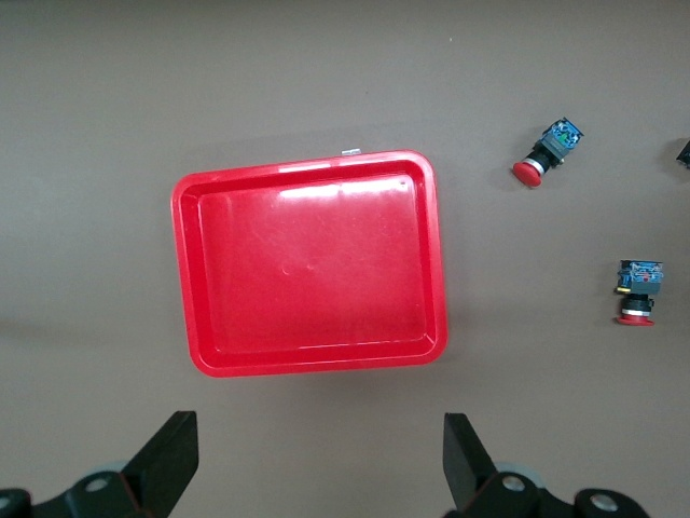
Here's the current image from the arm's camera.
How far is pixel [551, 397] away from pixel [307, 380] (inches)?
12.8 in
Looking at this photo, what's the depth of pixel [65, 70] (inches)?
21.7 in
How far away from the viewer does pixel [619, 27] sit (inches)?
19.3 in
does pixel [208, 99] exceed 31 in in distance from the camera
no
Camera-to-pixel [307, 380] range (inches)?
22.5 in
What's the distance to pixel [551, 397] from the camera position (inches)?
21.5 in
How far apart, point to point, are pixel [65, 70] and pixel [619, 27] (inches)?
27.6 in
